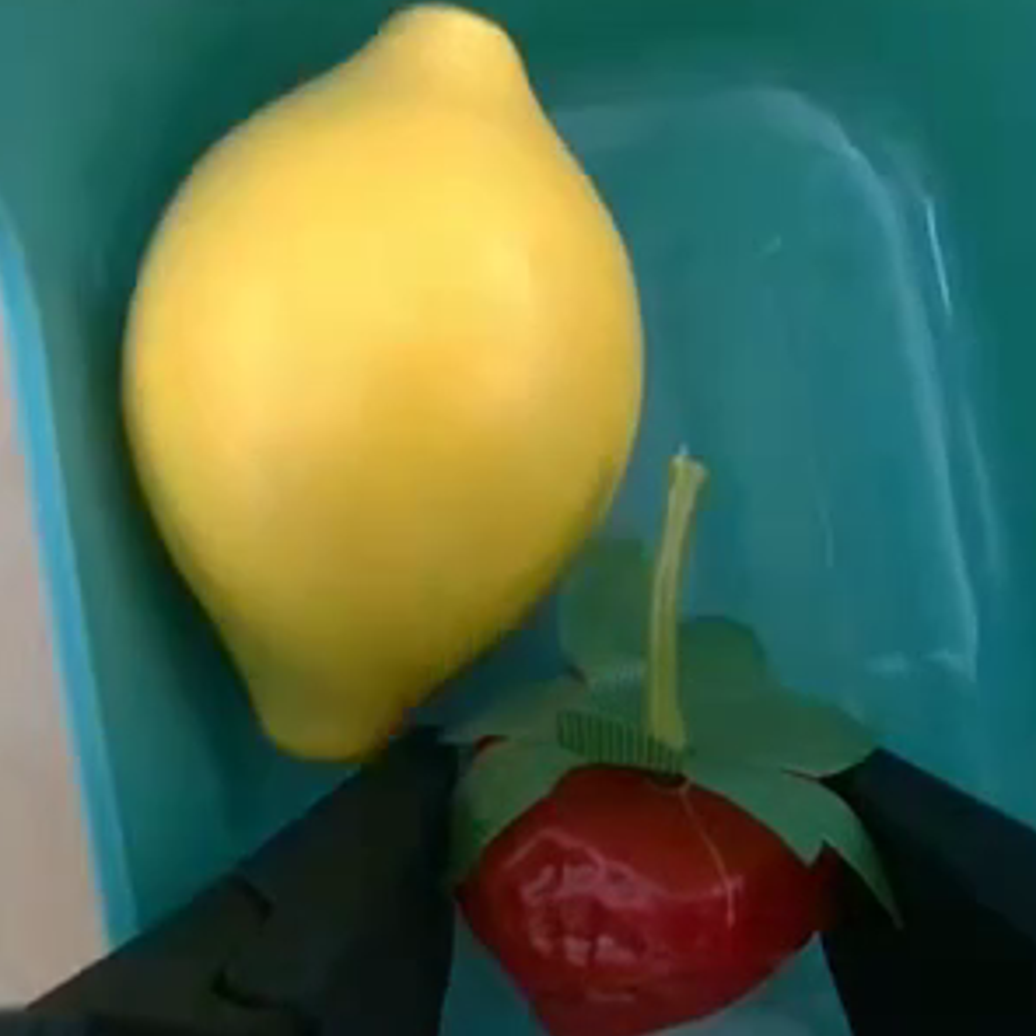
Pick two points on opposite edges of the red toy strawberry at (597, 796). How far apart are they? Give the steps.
True size ≈ 3.1 cm
Endpoints: (459, 883), (774, 686)
Size in the image = √((774 − 459)² + (883 − 686)²) = 372 px
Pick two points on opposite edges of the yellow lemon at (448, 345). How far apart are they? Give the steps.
True size ≈ 4.5 cm
Endpoints: (154, 512), (620, 248)
Size in the image = √((620 − 154)² + (512 − 248)²) = 536 px
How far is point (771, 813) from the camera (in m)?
0.086
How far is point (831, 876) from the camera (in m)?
0.092
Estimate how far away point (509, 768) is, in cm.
8.9
